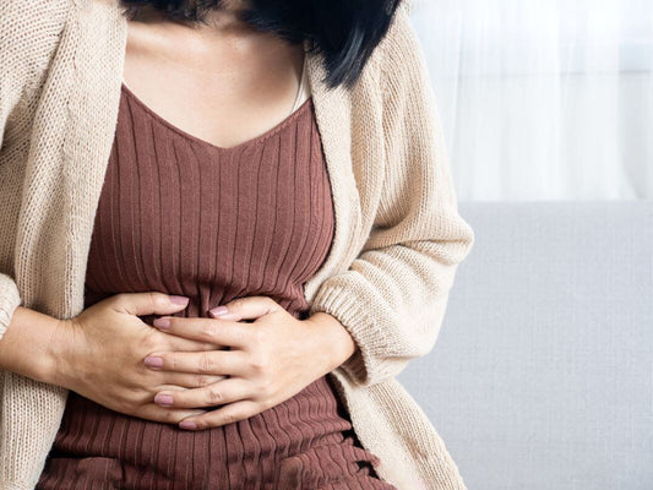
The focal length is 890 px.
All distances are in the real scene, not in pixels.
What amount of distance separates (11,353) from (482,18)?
136 cm

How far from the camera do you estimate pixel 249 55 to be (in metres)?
1.04

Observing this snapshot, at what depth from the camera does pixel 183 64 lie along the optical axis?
993mm

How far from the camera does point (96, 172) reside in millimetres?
900

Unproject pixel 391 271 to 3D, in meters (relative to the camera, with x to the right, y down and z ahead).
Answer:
(0.08, 0.03, 1.09)

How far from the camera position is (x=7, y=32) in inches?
34.6

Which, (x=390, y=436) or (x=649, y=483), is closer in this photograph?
(x=390, y=436)

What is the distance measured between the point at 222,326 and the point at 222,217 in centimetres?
11

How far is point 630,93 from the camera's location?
1873 mm

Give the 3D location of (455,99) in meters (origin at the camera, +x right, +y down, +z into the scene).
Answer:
(0.28, -0.31, 1.94)

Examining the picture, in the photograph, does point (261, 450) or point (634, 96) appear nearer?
point (261, 450)

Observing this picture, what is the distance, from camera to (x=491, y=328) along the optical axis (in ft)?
4.95

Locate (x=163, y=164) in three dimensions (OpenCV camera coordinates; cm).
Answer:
(-17, -8, 92)

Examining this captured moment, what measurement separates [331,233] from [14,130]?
14.2 inches

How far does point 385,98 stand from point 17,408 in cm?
55

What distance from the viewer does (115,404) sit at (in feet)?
2.96

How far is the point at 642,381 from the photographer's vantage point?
4.70 ft

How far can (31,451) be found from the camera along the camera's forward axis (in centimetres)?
90

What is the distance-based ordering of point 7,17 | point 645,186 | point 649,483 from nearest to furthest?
point 7,17
point 649,483
point 645,186

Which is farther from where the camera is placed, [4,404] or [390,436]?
[390,436]

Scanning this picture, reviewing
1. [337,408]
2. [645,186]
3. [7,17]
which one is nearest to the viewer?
[7,17]

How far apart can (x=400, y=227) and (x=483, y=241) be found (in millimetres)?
460

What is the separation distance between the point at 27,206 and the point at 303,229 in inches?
11.3
